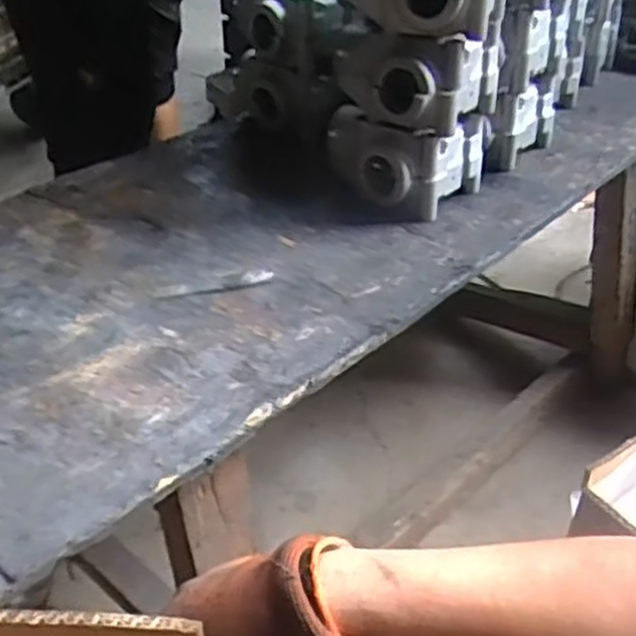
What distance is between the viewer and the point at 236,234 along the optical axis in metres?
0.781

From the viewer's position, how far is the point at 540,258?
1.663 m

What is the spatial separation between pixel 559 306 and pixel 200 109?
4.128 ft

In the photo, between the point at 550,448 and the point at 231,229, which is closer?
the point at 231,229

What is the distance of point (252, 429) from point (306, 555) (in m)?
0.182

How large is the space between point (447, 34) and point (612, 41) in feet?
1.925

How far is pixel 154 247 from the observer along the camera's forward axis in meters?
0.760

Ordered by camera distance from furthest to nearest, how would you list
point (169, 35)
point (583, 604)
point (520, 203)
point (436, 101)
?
point (169, 35) > point (520, 203) > point (436, 101) > point (583, 604)

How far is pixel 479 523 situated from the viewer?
1094 millimetres

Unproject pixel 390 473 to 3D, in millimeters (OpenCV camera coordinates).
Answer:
(105, 224, 1152)

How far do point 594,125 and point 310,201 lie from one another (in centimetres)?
42.5

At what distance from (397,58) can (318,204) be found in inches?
6.42

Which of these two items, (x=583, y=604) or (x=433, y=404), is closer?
(x=583, y=604)

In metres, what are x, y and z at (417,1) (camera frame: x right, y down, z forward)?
(0.086, -0.273, 0.689)

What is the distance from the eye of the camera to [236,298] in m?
0.679

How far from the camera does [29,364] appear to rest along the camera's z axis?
609 millimetres

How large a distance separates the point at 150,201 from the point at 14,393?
318 mm

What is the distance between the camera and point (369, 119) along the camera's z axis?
31.13 inches

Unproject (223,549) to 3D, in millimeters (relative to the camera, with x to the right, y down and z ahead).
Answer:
(-75, 183, 631)

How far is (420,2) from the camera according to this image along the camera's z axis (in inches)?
27.09

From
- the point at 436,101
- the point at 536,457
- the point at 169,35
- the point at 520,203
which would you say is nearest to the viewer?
the point at 436,101

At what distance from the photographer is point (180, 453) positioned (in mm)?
523

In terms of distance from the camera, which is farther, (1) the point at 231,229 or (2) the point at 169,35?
(2) the point at 169,35
